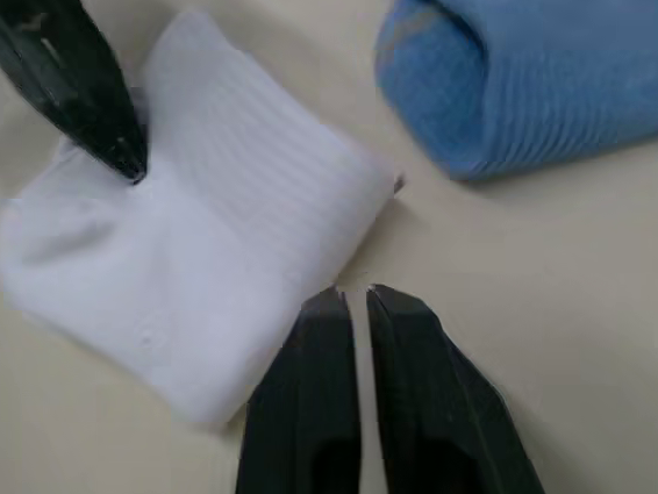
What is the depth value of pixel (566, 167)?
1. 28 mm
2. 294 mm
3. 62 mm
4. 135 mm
4
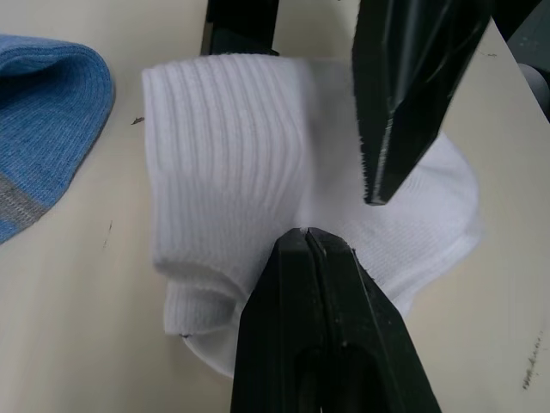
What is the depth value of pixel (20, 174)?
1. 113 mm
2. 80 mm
1
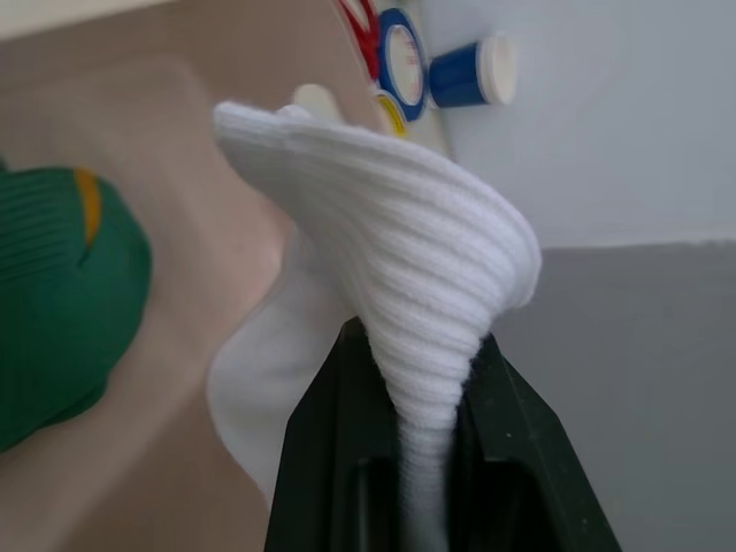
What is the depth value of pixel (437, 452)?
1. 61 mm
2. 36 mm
1
